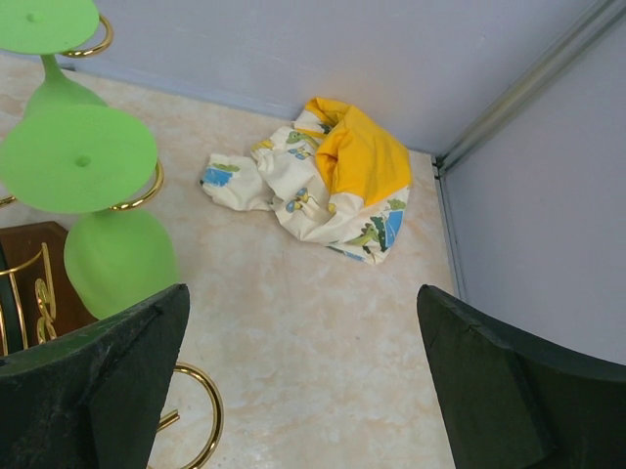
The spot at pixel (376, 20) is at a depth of 19.7 in.
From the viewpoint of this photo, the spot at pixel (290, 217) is 20.5 in away.
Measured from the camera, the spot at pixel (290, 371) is 18.1 in away.
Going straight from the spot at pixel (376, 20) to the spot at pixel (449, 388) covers 20.1 in.
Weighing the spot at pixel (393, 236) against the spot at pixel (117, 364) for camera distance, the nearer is the spot at pixel (117, 364).
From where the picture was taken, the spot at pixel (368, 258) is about 21.9 in away.
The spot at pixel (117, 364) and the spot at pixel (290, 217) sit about 17.0 in from each other.
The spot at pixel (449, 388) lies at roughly 4.6 in from the camera.
